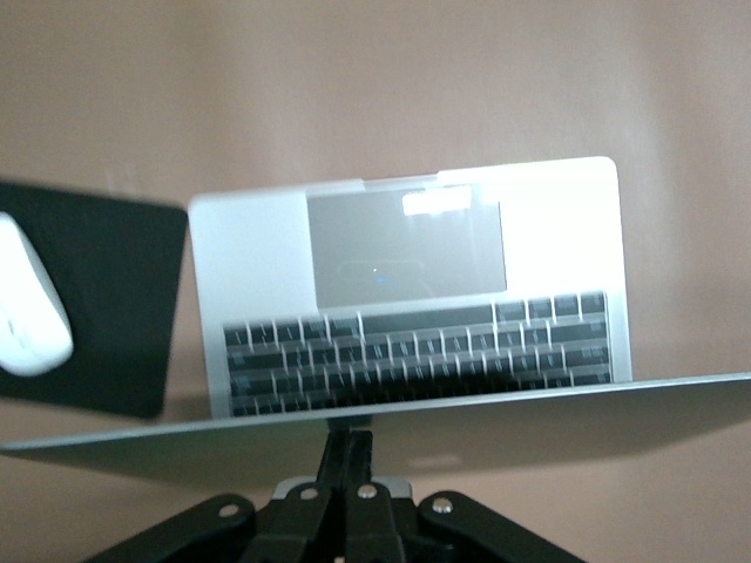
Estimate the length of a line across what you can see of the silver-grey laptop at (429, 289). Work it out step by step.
True span ≈ 30.3 cm
Opposite edges: (200, 311), (623, 271)
Apparent span = √((623 − 200)² + (311 − 271)²) = 425 px
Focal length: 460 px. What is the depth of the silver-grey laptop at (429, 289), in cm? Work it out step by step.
Depth = focal length × true span / apparent span = 460 × 30.3 / 425 = 32.8 cm
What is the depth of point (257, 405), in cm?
32.8
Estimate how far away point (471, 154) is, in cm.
32.6
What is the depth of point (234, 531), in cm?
10.4
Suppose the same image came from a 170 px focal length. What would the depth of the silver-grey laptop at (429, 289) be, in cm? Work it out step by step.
Depth = focal length × true span / apparent span = 170 × 30.3 / 425 = 12.1 cm
